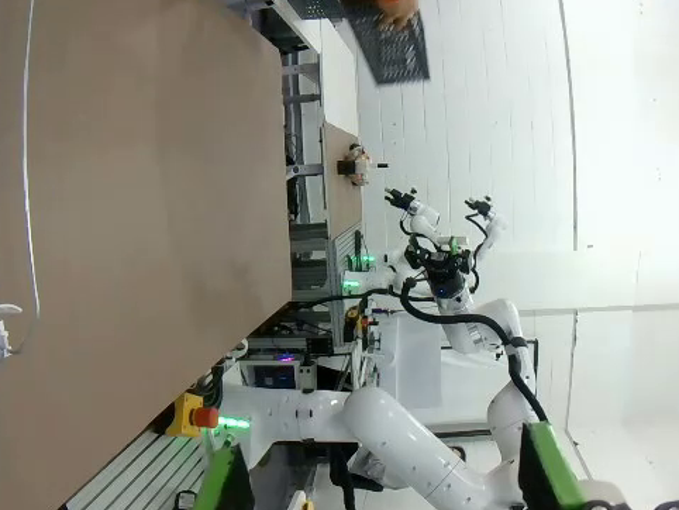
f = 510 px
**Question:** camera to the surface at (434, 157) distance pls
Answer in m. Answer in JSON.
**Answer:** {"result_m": 4.406}

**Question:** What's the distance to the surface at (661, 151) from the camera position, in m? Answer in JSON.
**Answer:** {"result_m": 3.963}

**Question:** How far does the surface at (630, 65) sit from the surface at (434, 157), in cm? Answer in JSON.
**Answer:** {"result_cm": 204.8}

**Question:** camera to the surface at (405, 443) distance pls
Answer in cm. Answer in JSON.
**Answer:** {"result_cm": 91.5}

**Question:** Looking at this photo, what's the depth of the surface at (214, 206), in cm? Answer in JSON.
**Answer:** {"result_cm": 78.2}

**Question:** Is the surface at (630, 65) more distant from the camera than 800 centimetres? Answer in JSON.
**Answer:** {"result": false}

